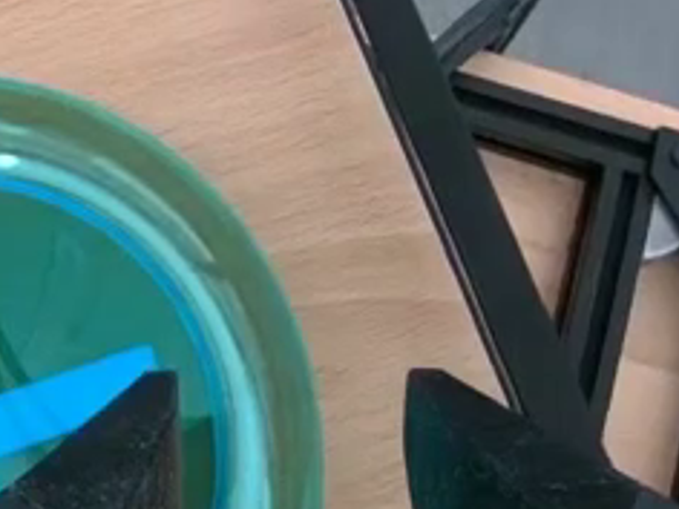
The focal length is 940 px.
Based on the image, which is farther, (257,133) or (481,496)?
(257,133)

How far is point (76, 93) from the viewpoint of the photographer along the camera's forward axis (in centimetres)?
20.9

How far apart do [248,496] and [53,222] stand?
72 mm

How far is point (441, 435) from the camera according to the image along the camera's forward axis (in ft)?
0.317

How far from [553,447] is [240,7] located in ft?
0.520

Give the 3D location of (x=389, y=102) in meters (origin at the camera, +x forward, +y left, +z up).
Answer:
(0.217, -0.011, 0.035)

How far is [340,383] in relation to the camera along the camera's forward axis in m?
0.202

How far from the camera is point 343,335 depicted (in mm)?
205

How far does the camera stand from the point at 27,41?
0.212 m

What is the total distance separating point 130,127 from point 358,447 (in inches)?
3.29

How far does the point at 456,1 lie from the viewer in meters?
1.321

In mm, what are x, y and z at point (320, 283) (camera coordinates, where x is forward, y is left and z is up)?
(207, 5, -6)

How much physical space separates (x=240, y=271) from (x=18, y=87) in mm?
63

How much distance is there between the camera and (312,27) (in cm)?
22.3

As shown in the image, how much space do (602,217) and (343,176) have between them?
0.573ft

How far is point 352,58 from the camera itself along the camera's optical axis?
22.3 centimetres

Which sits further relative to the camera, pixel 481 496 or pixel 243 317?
pixel 243 317

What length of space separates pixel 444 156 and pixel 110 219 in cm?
7.5

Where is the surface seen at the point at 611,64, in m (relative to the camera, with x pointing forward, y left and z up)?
(1.329, -0.364, 0.259)

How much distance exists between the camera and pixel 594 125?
1.212ft
